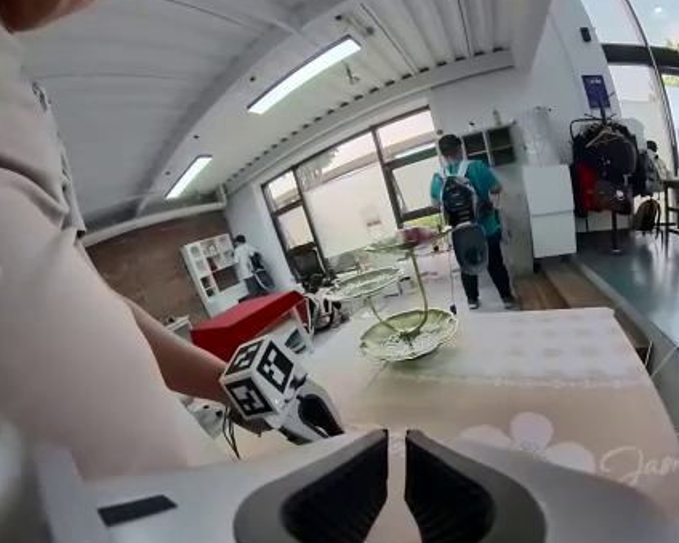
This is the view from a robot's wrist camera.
- measured depth of the spot at (321, 104): 331.8 centimeters.
- measured depth of the spot at (532, 394): 26.7 centimeters.
- measured depth of the spot at (462, 385): 36.3 centimeters.
- measured depth of the spot at (249, 409): 28.0 centimeters.
- measured depth of the spot at (505, 212): 239.4 centimeters.
- measured depth of the spot at (377, 526): 18.8 centimeters.
